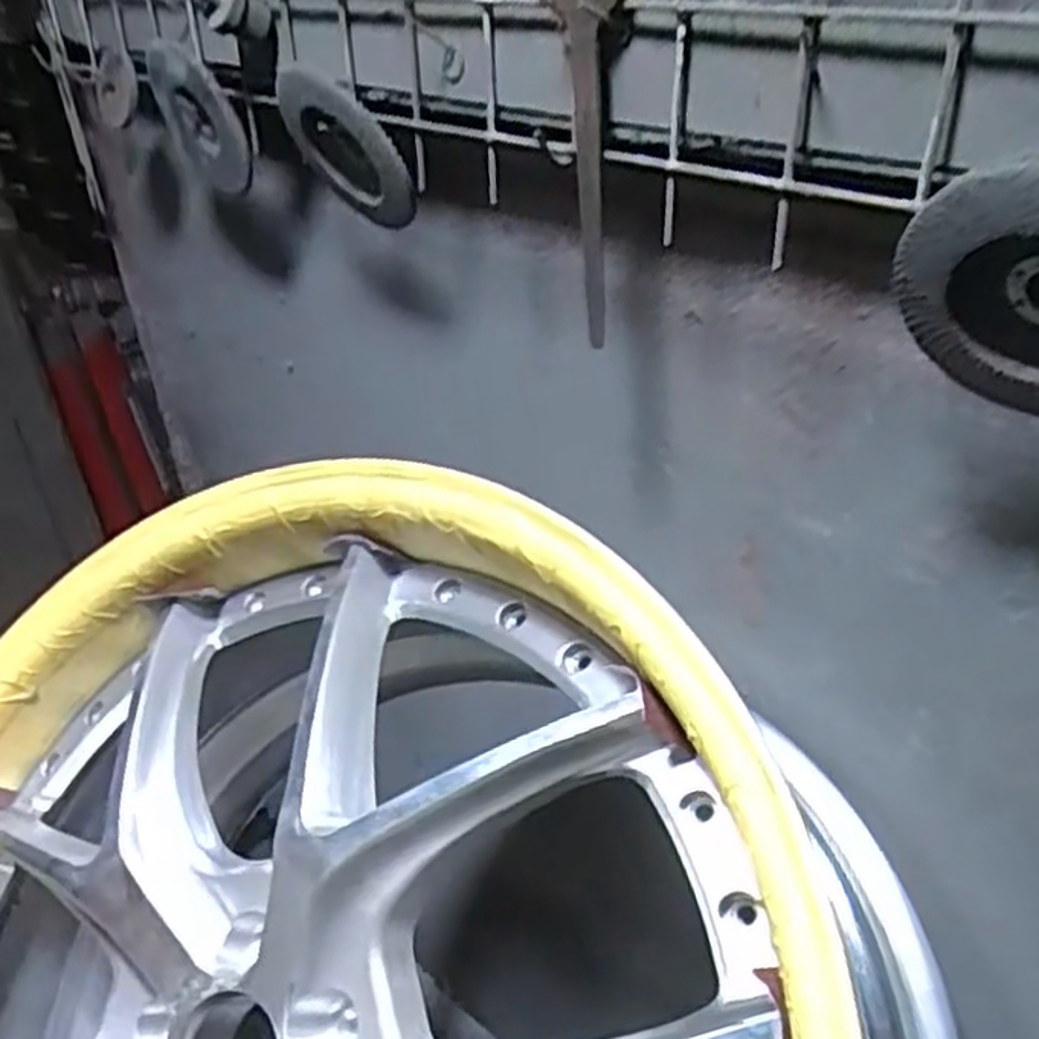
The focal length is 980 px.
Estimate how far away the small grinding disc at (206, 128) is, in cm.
69.8
